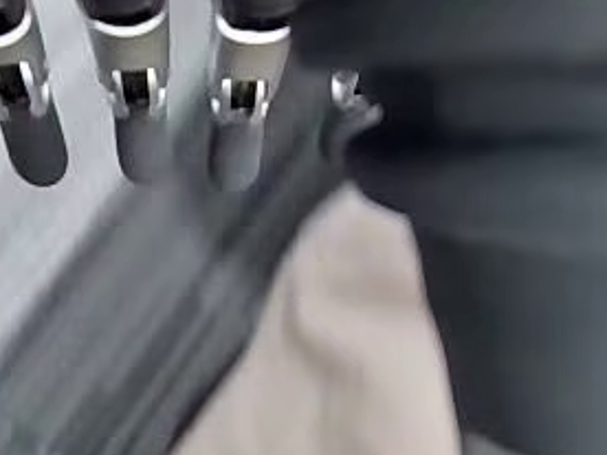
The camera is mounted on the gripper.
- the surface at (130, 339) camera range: 612 mm.
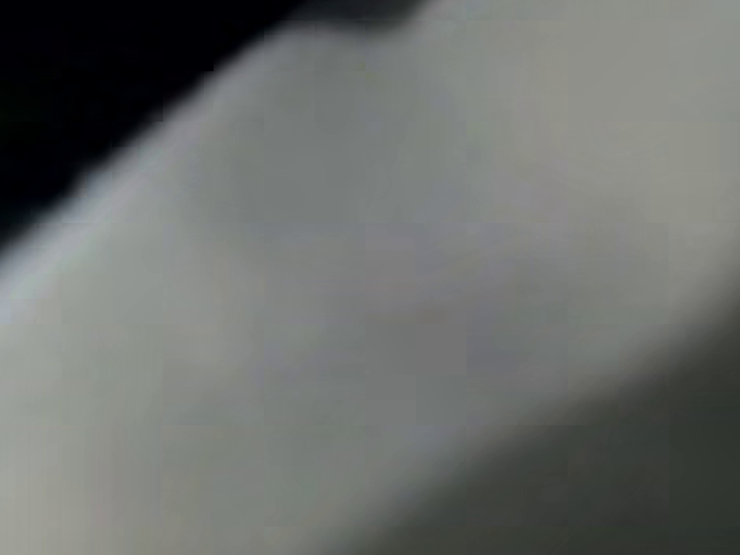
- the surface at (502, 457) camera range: 80 mm.
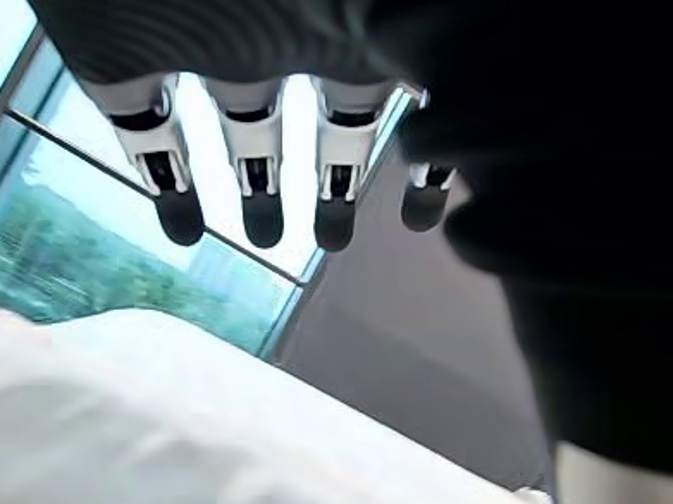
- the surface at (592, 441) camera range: 61 mm.
